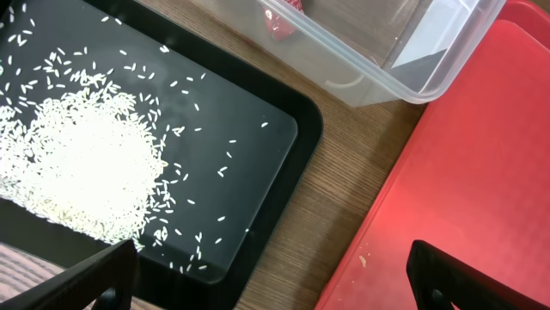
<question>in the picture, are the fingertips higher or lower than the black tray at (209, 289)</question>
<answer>higher</answer>
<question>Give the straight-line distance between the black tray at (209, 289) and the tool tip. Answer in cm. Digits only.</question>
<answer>17.1</answer>
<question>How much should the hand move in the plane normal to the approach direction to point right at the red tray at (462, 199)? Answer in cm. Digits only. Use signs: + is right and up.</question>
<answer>[18.9, -9.0]</answer>
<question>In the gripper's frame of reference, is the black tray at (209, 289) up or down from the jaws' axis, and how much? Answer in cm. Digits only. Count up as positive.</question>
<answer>-13.4</answer>
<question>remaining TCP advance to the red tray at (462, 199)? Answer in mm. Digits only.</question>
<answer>161</answer>
